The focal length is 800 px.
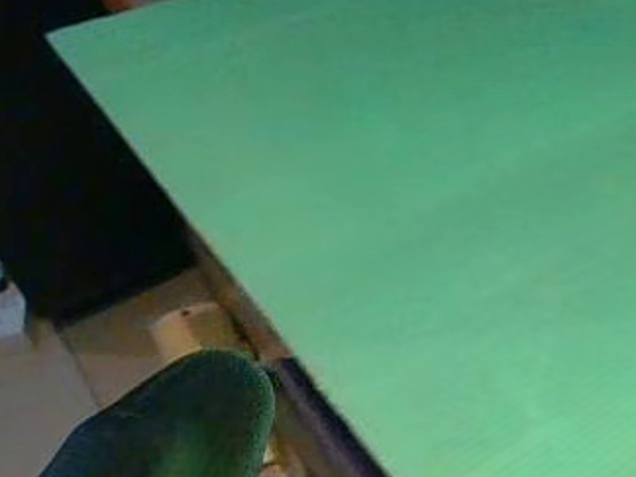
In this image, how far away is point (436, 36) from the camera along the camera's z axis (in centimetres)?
46.1

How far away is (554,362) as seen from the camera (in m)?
0.27

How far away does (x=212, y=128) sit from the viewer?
1.351 feet

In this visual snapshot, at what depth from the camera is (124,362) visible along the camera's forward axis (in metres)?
1.06

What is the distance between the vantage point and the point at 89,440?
0.257ft

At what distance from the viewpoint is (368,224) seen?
1.119ft

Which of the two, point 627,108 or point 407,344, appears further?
point 627,108

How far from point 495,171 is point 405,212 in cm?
4.9

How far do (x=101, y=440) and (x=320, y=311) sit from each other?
9.02 inches

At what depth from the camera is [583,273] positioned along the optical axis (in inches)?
11.91

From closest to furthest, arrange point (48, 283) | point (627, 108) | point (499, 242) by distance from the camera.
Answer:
point (499, 242) → point (627, 108) → point (48, 283)

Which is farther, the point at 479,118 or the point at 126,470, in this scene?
the point at 479,118

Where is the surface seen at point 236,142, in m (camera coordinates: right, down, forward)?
(-0.037, -0.045, 0.400)

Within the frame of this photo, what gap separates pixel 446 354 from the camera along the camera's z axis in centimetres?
28.1

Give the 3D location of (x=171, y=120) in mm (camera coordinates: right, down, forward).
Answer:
(-71, -57, 422)

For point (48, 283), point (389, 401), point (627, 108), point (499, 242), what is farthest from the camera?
point (48, 283)

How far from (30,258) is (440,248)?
0.78 meters

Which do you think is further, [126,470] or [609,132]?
[609,132]

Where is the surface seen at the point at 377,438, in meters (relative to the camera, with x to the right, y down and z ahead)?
(0.020, 0.066, 0.257)

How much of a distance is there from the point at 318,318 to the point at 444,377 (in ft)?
0.18

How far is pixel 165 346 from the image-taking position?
100.4 cm

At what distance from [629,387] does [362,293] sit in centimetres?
10.7
